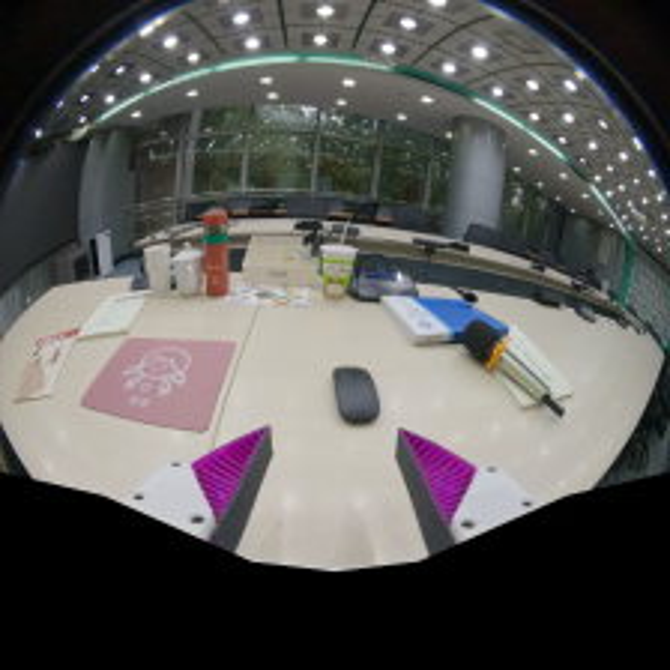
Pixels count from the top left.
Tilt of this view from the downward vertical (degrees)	60
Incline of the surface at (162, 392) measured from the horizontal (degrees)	0
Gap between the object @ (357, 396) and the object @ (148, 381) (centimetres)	17
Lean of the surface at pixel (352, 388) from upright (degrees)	88
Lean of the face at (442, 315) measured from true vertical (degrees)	88
